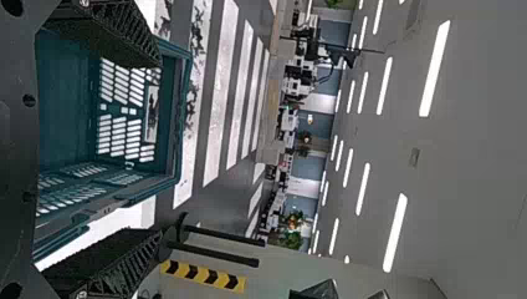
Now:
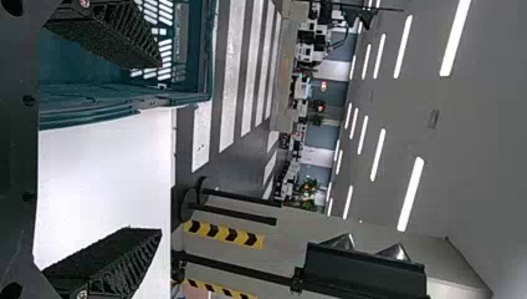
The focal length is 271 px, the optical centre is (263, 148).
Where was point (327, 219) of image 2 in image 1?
[311, 258]
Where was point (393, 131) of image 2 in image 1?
[377, 166]
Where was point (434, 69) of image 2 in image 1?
[414, 109]
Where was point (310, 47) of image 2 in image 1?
[297, 82]
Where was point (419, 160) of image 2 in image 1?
[402, 197]
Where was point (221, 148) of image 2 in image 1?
[205, 183]
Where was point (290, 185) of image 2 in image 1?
[275, 216]
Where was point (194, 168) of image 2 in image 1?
[176, 204]
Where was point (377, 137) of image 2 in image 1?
[361, 171]
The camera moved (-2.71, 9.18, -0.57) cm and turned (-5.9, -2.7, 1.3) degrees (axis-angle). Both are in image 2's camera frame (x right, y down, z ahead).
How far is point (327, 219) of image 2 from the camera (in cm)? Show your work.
Same point in image 1: (311, 258)
Lens distortion: small
Corrected for the turn = (311, 258) rotated by (5.9, 2.7, -1.3) degrees = (324, 226)
Parallax in y = 226 − 219 = 7 px, too small to triangulate
Depth ≈ 305.3 cm
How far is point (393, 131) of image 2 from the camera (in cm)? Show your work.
Same point in image 1: (377, 166)
Lens distortion: small
Corrected for the turn = (377, 166) rotated by (5.9, 2.7, -1.3) degrees = (392, 135)
Parallax in y = 135 − 131 = 4 px, too small to triangulate
Depth ≈ 550.2 cm
